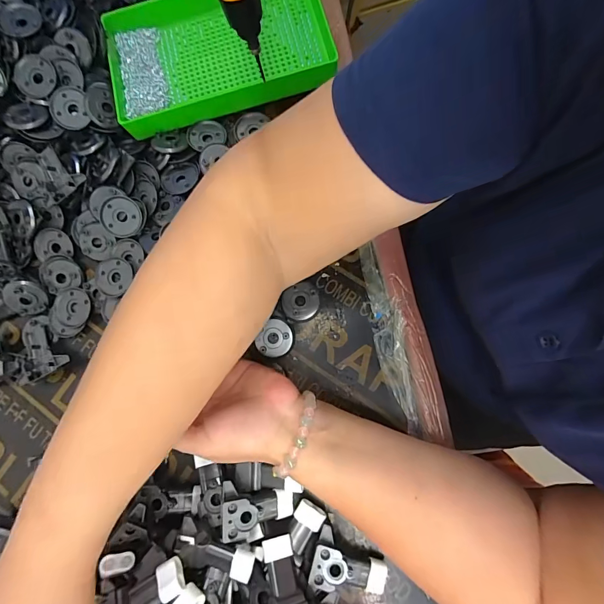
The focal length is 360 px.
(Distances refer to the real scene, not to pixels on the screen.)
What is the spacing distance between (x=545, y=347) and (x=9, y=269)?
0.501 m

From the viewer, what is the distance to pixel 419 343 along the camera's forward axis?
349 millimetres

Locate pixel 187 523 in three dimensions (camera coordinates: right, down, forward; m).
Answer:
(-0.095, 0.184, 0.295)

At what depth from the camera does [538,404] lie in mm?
240

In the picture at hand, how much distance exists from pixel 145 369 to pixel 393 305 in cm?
24.1

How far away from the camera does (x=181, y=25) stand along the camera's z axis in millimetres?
423

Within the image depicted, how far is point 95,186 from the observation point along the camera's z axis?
0.387 m

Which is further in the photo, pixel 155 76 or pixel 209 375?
pixel 155 76

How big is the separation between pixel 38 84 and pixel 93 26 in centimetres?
8.8

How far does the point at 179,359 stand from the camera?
0.217m

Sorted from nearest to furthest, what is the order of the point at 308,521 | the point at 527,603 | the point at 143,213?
the point at 527,603 → the point at 308,521 → the point at 143,213

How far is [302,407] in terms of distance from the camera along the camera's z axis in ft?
0.926

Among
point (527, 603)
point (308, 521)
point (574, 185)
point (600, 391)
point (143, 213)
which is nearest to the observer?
point (574, 185)

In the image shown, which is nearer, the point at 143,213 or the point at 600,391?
the point at 600,391

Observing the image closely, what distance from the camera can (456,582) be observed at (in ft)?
0.832

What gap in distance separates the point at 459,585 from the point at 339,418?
0.458ft

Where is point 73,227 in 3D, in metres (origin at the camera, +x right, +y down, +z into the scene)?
(-0.252, -0.082, 0.393)

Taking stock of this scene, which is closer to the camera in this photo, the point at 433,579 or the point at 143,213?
the point at 433,579

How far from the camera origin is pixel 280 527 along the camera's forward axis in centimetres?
32.6

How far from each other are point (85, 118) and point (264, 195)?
30.6cm

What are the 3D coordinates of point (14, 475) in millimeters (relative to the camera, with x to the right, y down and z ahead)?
(-295, 178, 366)

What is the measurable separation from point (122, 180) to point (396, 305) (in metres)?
0.321

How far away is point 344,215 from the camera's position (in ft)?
0.727
